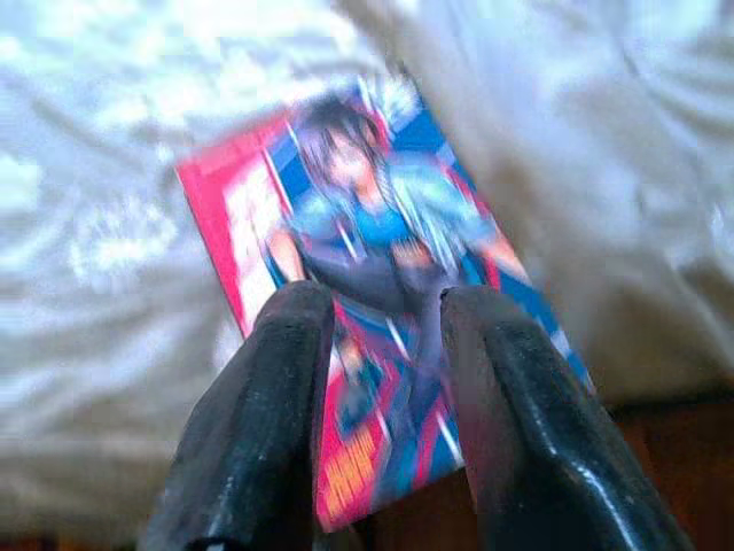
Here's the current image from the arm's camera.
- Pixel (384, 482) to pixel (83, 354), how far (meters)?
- 0.176 meters.
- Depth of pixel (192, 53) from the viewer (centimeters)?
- 28.6 centimeters.
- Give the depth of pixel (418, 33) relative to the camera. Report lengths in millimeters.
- 277 millimeters.
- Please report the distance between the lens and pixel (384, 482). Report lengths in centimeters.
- 21.5 centimeters.
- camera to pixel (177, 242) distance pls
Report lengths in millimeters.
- 256 millimeters.
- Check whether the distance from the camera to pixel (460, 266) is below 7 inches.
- No.
